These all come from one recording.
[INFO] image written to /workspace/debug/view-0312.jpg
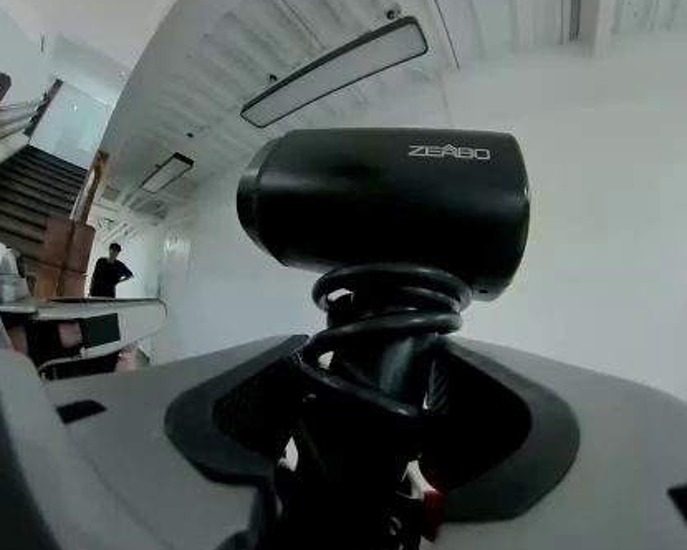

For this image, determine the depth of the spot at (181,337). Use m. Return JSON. {"estimate_m": 2.7}
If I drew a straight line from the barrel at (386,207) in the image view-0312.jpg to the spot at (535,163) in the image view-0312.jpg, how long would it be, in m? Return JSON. {"estimate_m": 1.3}
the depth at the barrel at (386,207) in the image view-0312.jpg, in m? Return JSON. {"estimate_m": 0.1}
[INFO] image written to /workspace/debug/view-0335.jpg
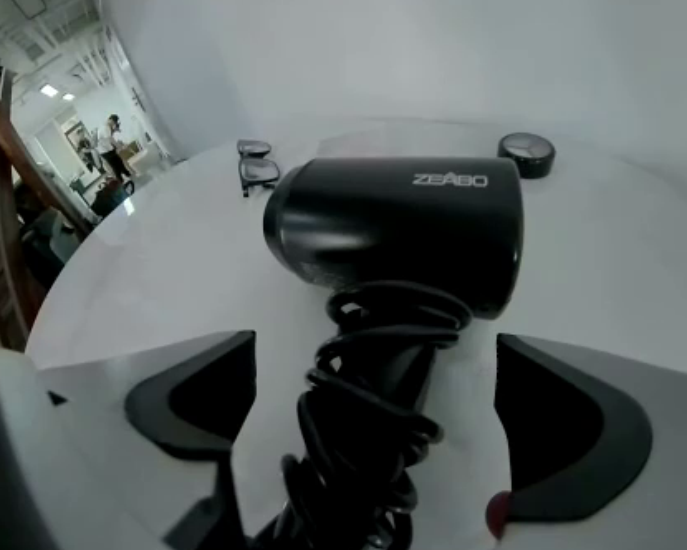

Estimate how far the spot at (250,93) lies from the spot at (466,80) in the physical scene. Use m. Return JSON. {"estimate_m": 0.5}
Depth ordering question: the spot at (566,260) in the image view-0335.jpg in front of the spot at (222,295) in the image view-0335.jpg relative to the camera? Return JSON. {"estimate": true}
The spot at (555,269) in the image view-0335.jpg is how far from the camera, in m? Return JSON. {"estimate_m": 0.2}
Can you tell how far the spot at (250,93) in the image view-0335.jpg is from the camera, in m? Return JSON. {"estimate_m": 0.5}
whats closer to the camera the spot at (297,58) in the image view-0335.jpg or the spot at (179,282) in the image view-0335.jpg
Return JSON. {"estimate": "spot at (179,282) in the image view-0335.jpg"}
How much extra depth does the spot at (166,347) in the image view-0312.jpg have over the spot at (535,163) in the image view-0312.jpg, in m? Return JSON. {"estimate_m": 2.0}
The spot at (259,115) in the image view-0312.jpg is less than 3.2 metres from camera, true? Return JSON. {"estimate": true}
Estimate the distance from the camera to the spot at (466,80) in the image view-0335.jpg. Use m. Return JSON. {"estimate_m": 0.3}
